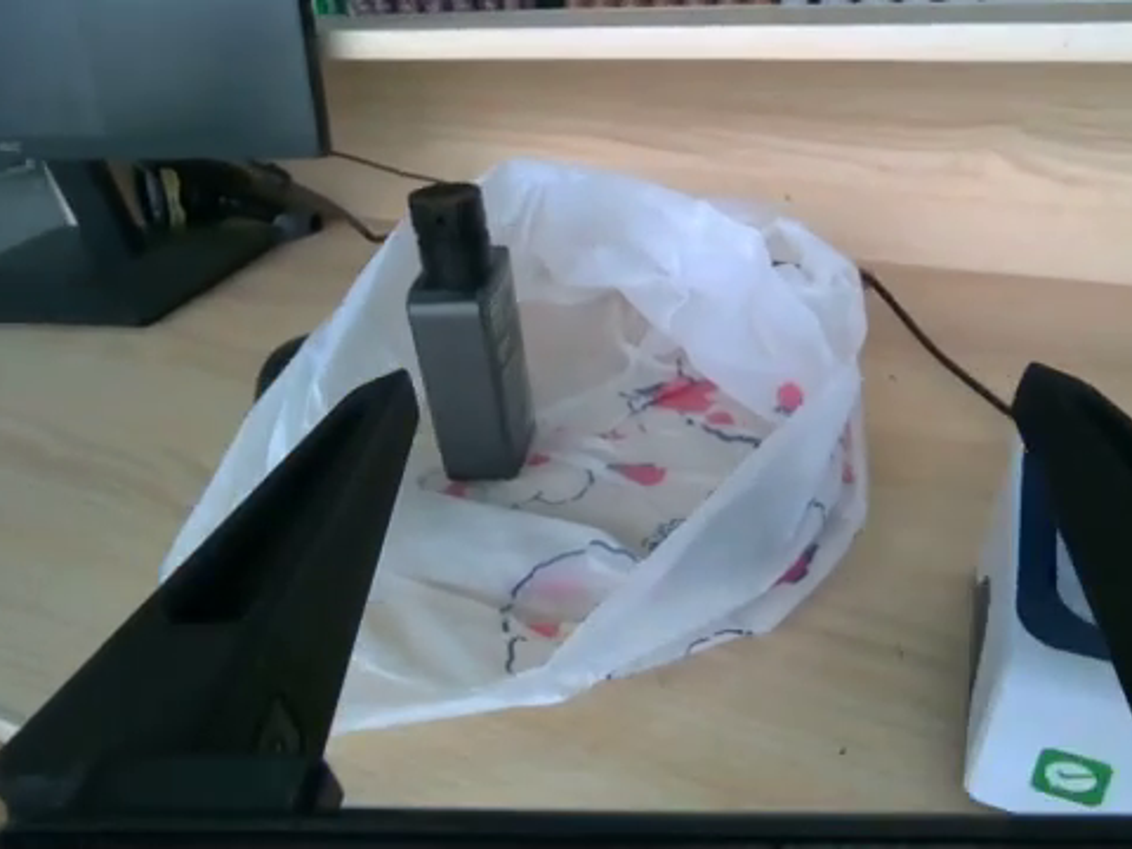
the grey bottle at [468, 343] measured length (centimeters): 13.7
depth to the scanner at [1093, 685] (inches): 8.2
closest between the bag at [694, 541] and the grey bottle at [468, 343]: bag
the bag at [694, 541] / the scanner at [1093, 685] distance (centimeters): 13.6
